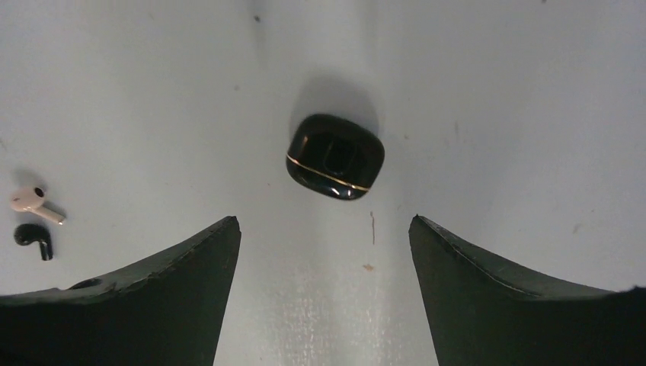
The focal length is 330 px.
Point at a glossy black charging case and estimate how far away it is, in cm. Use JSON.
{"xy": [335, 152], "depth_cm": 18.1}
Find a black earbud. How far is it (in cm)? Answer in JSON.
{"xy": [30, 232], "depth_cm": 22.0}
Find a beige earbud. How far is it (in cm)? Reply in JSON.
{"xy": [27, 198], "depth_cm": 20.9}
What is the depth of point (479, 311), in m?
0.084
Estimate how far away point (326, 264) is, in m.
0.238
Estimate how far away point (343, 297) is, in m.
0.250
